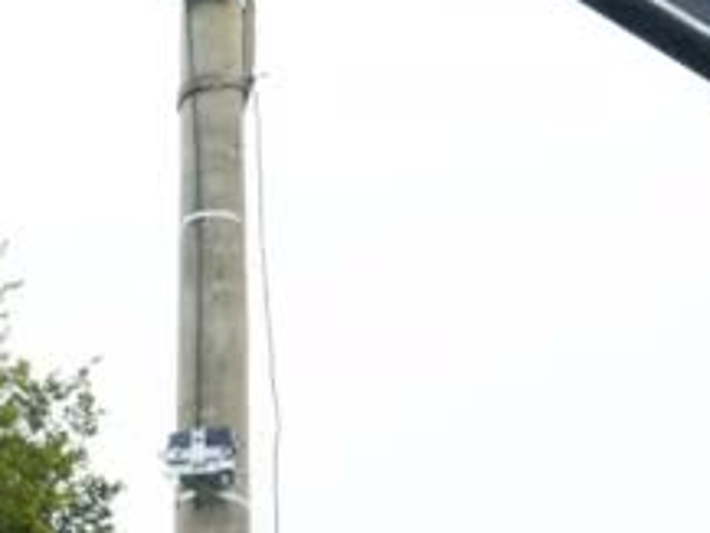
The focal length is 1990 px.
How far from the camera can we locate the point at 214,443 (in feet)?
21.9

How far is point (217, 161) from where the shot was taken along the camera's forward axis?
7271mm

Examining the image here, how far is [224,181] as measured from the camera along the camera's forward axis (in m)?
7.22

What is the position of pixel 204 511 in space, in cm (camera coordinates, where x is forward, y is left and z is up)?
(662, 50, -82)

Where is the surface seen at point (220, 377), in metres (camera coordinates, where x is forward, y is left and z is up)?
(6.83, 0.46, -0.38)

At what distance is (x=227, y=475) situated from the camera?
21.7 ft

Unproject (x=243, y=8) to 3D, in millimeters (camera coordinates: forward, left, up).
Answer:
(7804, 439, 1021)

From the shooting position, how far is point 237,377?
687 cm

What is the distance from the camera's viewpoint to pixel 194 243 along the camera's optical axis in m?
7.13

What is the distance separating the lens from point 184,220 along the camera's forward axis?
23.5 ft

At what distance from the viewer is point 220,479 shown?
660 cm

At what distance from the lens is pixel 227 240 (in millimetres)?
7130
